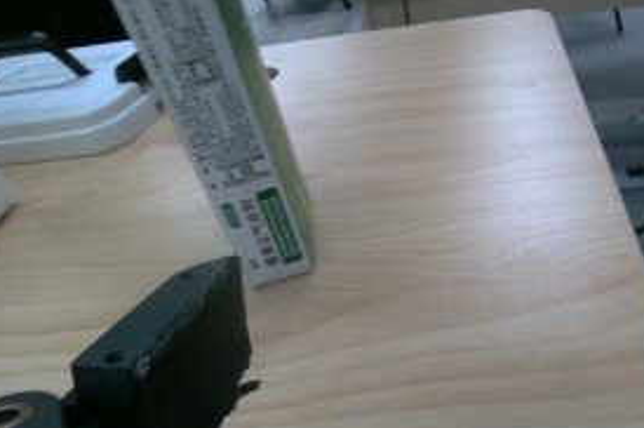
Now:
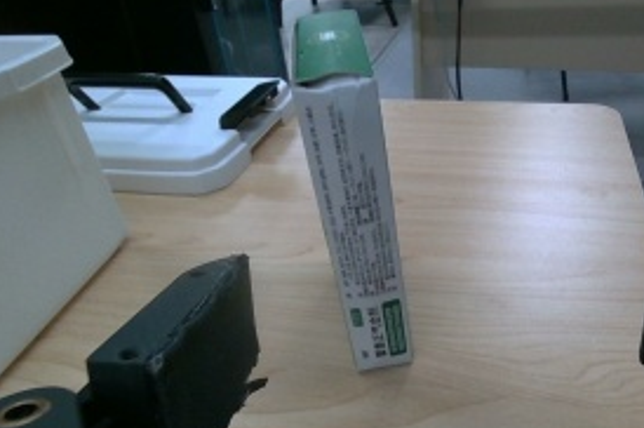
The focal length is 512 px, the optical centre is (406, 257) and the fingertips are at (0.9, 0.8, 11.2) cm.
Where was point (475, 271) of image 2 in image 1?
[395, 175]
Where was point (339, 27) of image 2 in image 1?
out of view
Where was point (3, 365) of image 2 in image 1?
out of view
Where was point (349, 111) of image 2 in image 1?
out of view
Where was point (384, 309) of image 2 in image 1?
[260, 201]
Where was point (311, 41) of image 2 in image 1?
out of view
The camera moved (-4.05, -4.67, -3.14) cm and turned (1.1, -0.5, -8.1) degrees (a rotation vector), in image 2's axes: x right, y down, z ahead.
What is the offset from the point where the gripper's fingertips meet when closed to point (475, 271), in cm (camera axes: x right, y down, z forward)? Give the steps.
Same point in image 1: (395, 175)
Lens distortion: small
With the camera's turn undone = (395, 175) rotated by (-1.1, 0.5, 8.1) degrees = (410, 185)
Shift in y = 185 - 271 = -86 px
Pixels from centre = 185 - 257 = -72 px
Depth = (focal length * move down - pixels from centre * move ahead) / shift = (512 * (-4.67) - (-72) * (-3.14)) / (-86) = (-2391.04 - 226.08) / (-86) = -2617.12 / (-86) = 30.4 cm
Right of the camera = (x - centre x) * depth / focal length = (475 - 406) * 30.4 / 512 = 4.1 cm
Down from the camera = (y - centre y) * depth / focal length = (271 - 257) * 30.4 / 512 = 0.8 cm
From the fingertips = (right, down, depth) - fingertips = (4.1, 0.8, 30.4) - (0.9, 0.8, 11.2) = (3.2, 0.0, 19.2) cm
Is that point where the fingertips would close? no
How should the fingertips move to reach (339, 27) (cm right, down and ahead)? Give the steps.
Same point in image 1: out of view, so can't triangulate
Estimated depth: about 18.1 cm
Right of the camera = (x - centre x) * depth / focal length = (339 - 406) * 18.1 / 512 = -2.4 cm
Down from the camera = (y - centre y) * depth / focal length = (27 - 257) * 18.1 / 512 = -8.1 cm
From the fingertips = (right, down, depth) - fingertips = (-2.4, -8.1, 18.1) - (0.9, 0.8, 11.2) = (-3.3, -8.9, 6.9) cm
Is that point where the fingertips would close? no
